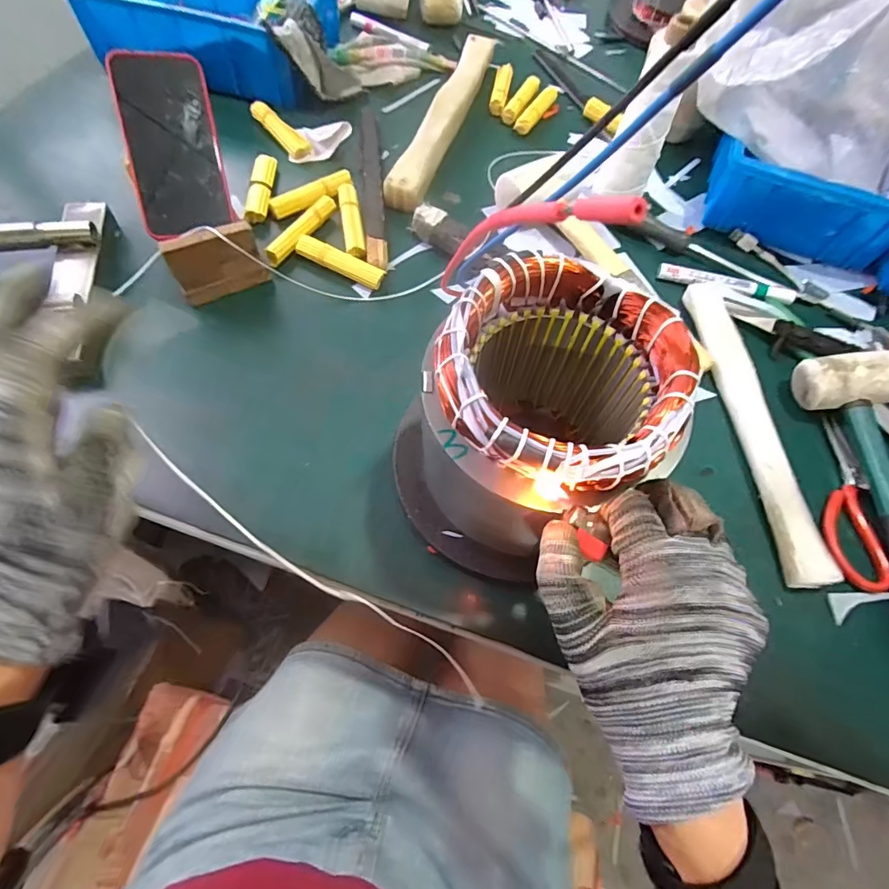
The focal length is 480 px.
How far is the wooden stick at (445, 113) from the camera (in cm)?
60.2
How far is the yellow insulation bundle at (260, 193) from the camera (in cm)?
53.1
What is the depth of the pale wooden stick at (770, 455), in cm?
43.8
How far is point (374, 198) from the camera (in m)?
0.54
